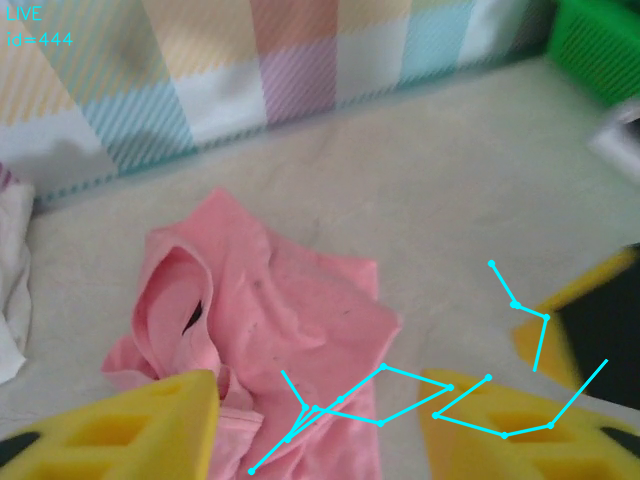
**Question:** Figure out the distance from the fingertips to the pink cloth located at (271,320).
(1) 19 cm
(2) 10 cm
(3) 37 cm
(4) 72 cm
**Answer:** 1

